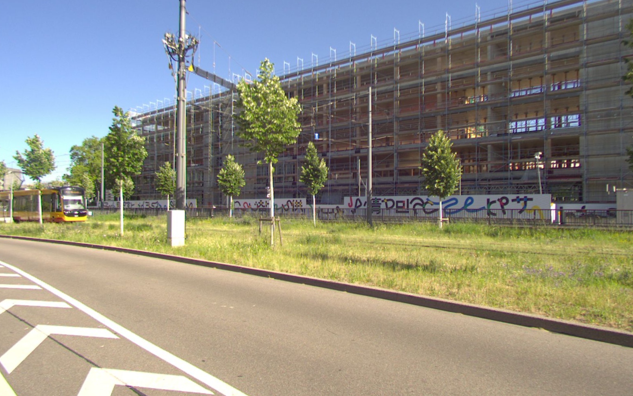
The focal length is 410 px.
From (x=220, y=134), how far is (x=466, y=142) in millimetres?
44246

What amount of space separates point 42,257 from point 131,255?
8.96 ft

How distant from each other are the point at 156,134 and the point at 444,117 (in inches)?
2202

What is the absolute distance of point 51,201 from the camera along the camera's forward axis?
36.0 m

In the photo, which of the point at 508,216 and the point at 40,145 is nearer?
the point at 40,145

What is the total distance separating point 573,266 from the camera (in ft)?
31.1

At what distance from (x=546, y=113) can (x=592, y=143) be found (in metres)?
4.83

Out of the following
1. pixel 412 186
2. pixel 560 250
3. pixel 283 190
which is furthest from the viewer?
pixel 283 190

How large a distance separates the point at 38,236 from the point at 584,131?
4189cm

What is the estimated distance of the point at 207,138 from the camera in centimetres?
7195

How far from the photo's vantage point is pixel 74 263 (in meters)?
10.8

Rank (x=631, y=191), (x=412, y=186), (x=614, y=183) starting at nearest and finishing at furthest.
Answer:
1. (x=631, y=191)
2. (x=614, y=183)
3. (x=412, y=186)

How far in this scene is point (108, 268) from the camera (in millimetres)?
9748

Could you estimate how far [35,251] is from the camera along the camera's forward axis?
13.9 meters

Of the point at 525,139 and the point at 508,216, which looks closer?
the point at 508,216

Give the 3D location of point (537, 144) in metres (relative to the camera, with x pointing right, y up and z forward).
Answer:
(23.36, 5.48, 43.49)

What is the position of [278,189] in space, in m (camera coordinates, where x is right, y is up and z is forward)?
(-5.64, 1.25, 60.79)

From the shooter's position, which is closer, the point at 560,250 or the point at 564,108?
the point at 560,250

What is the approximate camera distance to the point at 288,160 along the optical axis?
194ft

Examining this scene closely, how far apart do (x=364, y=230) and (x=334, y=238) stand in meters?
6.04

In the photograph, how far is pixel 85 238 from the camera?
1893cm

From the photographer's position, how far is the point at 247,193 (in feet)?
214

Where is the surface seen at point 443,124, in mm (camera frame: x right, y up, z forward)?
(14021, 7911, 45011)
